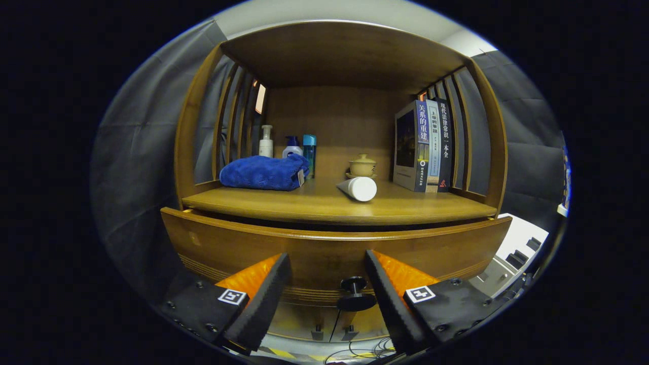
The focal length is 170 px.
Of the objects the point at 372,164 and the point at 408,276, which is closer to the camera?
the point at 408,276

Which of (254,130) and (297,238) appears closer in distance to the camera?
(297,238)

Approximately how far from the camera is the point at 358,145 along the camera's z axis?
1.714 feet

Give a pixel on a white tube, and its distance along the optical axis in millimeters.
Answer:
[359, 188], 245 millimeters

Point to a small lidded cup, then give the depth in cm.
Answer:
[362,165], 44.3 cm

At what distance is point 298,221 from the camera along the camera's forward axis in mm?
200

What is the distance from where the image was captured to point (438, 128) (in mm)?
305

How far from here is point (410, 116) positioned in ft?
1.118

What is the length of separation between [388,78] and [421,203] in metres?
0.447

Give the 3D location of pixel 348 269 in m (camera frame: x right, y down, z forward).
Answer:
(0.019, 0.093, 0.148)

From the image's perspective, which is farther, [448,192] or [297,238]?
[448,192]

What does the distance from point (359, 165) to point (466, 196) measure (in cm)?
29.8

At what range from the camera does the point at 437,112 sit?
0.972 feet

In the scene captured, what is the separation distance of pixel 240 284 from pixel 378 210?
188 millimetres

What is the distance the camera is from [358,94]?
481mm

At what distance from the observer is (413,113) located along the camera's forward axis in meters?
0.323

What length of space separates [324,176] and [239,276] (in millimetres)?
476

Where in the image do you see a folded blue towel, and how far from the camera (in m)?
(263, 172), 0.294 m

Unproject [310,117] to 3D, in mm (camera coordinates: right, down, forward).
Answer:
(-62, -275, 505)

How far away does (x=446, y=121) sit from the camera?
301 millimetres

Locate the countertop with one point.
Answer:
(324, 205)

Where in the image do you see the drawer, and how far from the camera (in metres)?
(324, 251), 0.145 metres
